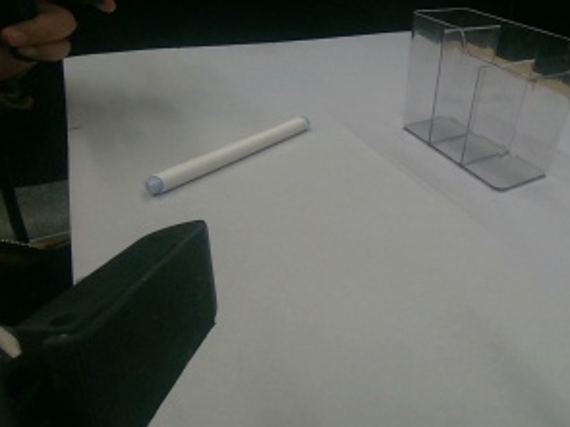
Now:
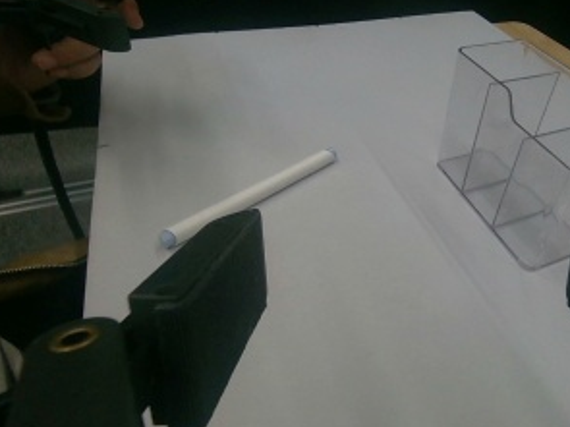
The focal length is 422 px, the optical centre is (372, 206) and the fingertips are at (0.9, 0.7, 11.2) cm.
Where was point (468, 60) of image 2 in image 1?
[423, 18]
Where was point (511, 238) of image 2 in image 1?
[479, 171]
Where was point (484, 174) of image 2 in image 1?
[445, 132]
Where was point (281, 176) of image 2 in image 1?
[260, 136]
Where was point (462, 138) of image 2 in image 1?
[421, 111]
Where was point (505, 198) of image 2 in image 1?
[467, 144]
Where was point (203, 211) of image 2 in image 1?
[186, 163]
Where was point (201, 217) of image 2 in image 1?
[186, 166]
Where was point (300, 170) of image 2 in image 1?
[278, 133]
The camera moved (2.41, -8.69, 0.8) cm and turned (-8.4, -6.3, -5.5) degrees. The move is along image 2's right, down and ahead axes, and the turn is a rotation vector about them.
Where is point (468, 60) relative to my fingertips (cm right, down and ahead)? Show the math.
In image 1: (423, 18)
Lens distortion: small
With the camera's turn undone = (423, 18) rotated by (8.4, 6.3, 5.5) degrees = (500, -59)
Disparity in y = -59 - 60 = -119 px
Pixels from centre = -59 - 206 = -265 px
Depth = (focal length * move down - pixels from centre * move ahead) / disparity = (422 * (-8.69) - (-265) * 0.8) / (-119) = (-3667.18 - (-212)) / (-119) = -3455.18 / (-119) = 29.0 cm
Right of the camera = (x - centre x) * depth / focal length = (468 - 372) * 29.0 / 422 = 6.6 cm
Down from the camera = (y - centre y) * depth / focal length = (60 - 206) * 29.0 / 422 = -10.0 cm
From the fingertips = (right, down, depth) - fingertips = (6.6, -10.0, 29.0) - (0.9, 0.7, 11.2) = (5.7, -10.7, 17.8) cm
Is that point where the fingertips would close? no
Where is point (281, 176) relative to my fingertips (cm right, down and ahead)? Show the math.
In image 1: (260, 136)
Lens distortion: small
With the camera's turn undone = (260, 136) rotated by (8.4, 6.3, 5.5) degrees = (316, 64)
Disparity in y = 64 - 176 = -112 px
Pixels from centre = 64 - 206 = -142 px
Depth = (focal length * move down - pixels from centre * move ahead) / disparity = (422 * (-8.69) - (-142) * 0.8) / (-112) = (-3667.18 - (-113.6)) / (-112) = -3553.58 / (-112) = 31.7 cm
Right of the camera = (x - centre x) * depth / focal length = (281 - 372) * 31.7 / 422 = -6.8 cm
Down from the camera = (y - centre y) * depth / focal length = (176 - 206) * 31.7 / 422 = -2.3 cm
From the fingertips = (right, down, depth) - fingertips = (-6.8, -2.3, 31.7) - (0.9, 0.7, 11.2) = (-7.7, -3.0, 20.5) cm
Is that point where the fingertips would close? no
